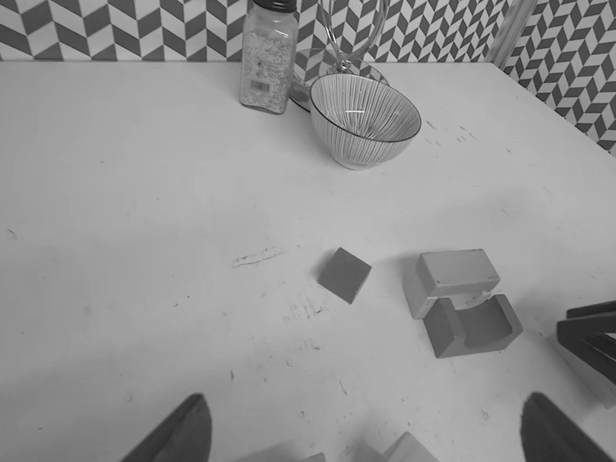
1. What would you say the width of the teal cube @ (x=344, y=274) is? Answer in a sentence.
The physical width of the teal cube @ (x=344, y=274) comes out to 3.1 centimetres.
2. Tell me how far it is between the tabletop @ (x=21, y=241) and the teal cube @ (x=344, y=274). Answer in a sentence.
The distance from the tabletop @ (x=21, y=241) to the teal cube @ (x=344, y=274) is 21.4 centimetres.
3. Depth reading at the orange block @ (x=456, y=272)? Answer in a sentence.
From where the picture was taken, the orange block @ (x=456, y=272) is about 27.0 centimetres away.
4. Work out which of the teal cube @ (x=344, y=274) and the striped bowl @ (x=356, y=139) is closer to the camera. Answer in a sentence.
Depth-wise, of the teal cube @ (x=344, y=274) and the striped bowl @ (x=356, y=139), the nearer is the teal cube.
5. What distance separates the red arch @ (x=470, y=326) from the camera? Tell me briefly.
The red arch @ (x=470, y=326) is at a depth of 27.6 centimetres.
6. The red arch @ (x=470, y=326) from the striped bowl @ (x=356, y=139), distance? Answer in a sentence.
Between the red arch @ (x=470, y=326) and the striped bowl @ (x=356, y=139), the distance is 17.0 centimetres.
